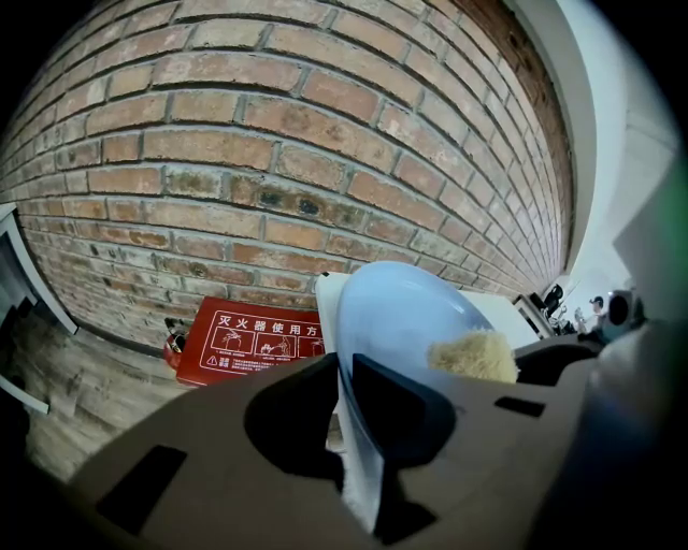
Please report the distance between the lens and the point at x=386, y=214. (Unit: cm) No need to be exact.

~29 cm.

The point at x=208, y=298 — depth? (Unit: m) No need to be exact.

~0.33 m.

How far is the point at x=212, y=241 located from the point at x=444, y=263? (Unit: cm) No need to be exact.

~57 cm.

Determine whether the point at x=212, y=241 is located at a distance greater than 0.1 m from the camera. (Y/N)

Y.

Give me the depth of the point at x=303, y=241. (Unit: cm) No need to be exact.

~30 cm.

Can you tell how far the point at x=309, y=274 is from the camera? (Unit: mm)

~351 mm.

